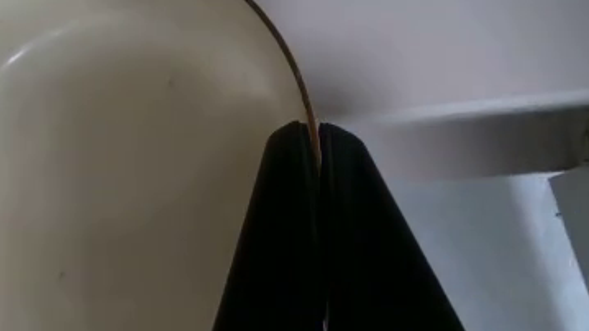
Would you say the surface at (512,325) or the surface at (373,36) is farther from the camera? the surface at (512,325)
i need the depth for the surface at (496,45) 0.186 m
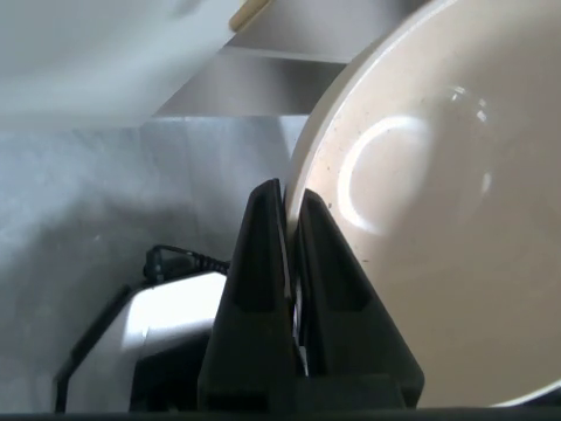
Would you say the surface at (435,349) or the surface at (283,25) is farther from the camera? the surface at (283,25)
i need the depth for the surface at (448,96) 0.174 m
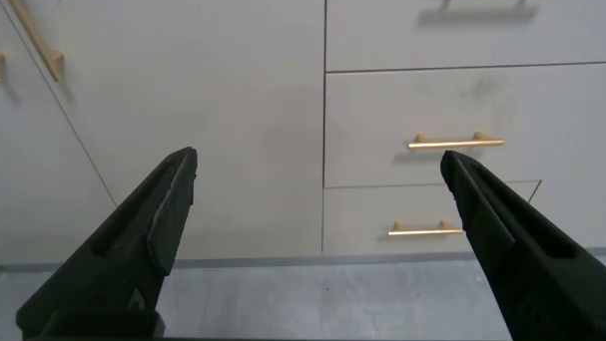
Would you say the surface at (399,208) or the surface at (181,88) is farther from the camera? the surface at (399,208)
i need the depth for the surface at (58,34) 0.361 m
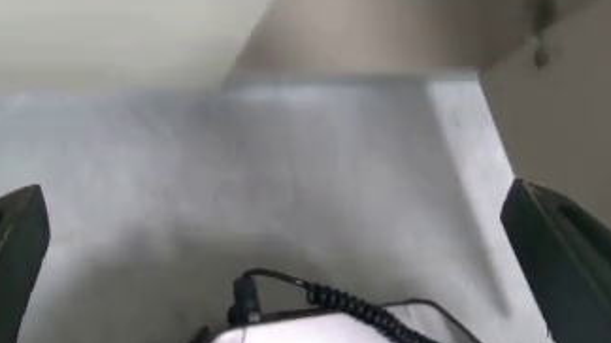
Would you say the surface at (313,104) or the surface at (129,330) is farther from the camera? the surface at (313,104)
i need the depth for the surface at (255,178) 0.854 m
